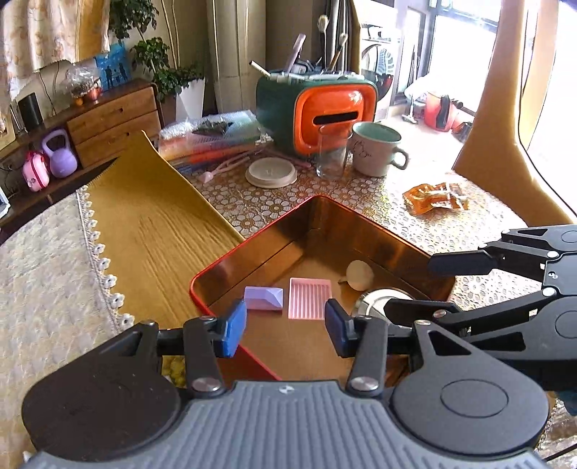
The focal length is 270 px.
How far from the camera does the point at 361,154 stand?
413mm

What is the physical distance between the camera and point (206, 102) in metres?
1.511

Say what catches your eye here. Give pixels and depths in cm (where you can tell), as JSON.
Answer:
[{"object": "mug", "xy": [377, 148], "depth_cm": 39.1}, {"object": "pink ribbed tray", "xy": [309, 298], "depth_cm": 26.2}, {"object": "pale round stone", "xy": [359, 275], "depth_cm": 26.7}, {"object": "red metal tin", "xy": [252, 249], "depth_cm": 26.2}, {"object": "shiny metal lid", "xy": [379, 300]}, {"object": "glass", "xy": [332, 153]}]

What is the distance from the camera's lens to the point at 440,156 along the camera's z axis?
1.688 m

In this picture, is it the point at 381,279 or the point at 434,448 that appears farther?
the point at 381,279

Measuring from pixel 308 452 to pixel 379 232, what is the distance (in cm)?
25.7

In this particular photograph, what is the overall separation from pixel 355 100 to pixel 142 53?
4.608ft

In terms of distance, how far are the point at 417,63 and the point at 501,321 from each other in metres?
2.834

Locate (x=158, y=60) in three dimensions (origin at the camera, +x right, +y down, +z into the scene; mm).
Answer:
(-733, -1029, 1167)

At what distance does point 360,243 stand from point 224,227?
0.561 feet

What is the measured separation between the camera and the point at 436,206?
0.365 meters

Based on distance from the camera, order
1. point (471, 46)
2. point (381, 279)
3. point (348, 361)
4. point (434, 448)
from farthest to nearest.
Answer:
point (471, 46) → point (381, 279) → point (348, 361) → point (434, 448)

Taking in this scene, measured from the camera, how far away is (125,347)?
74 millimetres

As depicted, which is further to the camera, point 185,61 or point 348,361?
point 185,61

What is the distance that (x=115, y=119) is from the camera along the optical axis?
1.099 metres

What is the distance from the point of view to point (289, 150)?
45.3 centimetres

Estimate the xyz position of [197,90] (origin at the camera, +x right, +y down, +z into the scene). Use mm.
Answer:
(-514, -868, 1338)

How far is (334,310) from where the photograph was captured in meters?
0.121
